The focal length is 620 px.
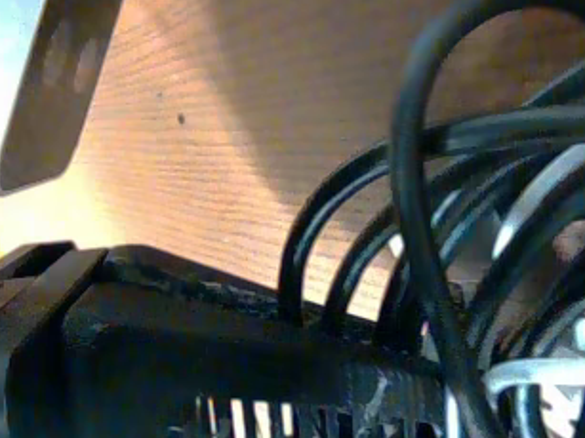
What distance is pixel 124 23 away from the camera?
0.230m

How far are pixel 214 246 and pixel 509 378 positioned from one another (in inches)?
6.12

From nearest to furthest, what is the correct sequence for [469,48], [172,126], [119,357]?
[119,357] < [469,48] < [172,126]

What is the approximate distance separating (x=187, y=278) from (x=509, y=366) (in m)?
0.058

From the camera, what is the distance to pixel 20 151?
0.085m

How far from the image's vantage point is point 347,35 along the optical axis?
13.8 centimetres

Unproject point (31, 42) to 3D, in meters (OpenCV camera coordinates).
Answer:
(-0.033, -0.022, 0.077)

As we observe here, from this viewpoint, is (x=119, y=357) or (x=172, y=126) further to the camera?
(x=172, y=126)

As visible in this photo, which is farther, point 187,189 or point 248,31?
point 187,189

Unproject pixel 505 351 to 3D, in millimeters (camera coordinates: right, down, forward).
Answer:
(35, 22, 102)

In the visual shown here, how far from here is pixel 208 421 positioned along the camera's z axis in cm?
9.2

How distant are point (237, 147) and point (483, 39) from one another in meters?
0.098

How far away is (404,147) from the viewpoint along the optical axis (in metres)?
0.079

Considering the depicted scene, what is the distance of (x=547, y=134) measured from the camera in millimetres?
75

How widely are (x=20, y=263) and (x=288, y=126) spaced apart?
7.7 cm

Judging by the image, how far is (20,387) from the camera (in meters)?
0.070

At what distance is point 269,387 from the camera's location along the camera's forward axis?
9.4 centimetres

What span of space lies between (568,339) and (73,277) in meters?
0.085

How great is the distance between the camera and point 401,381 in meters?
0.103

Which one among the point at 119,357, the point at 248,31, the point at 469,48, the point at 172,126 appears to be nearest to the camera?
the point at 119,357

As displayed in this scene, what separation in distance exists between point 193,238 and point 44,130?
16.1 cm

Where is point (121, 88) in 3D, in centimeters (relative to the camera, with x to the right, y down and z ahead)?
(-7.0, -5.3, 25.4)
